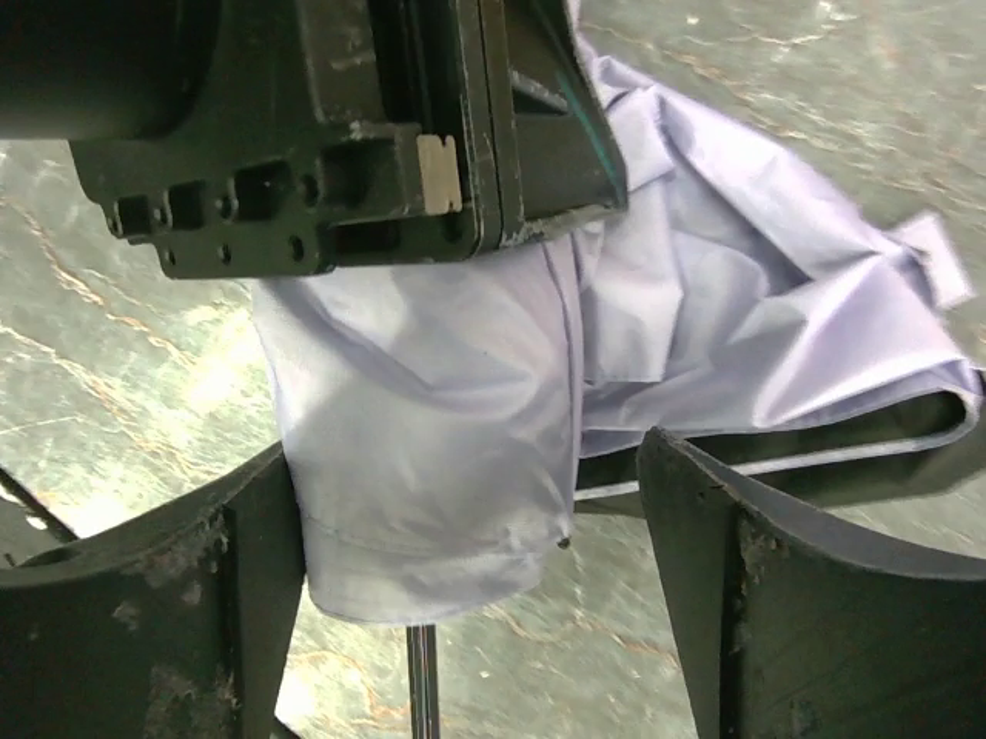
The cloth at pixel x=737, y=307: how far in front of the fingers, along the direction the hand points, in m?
0.028 meters

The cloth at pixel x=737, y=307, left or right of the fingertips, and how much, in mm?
65 millimeters to the right

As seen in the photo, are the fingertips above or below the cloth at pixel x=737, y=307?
below

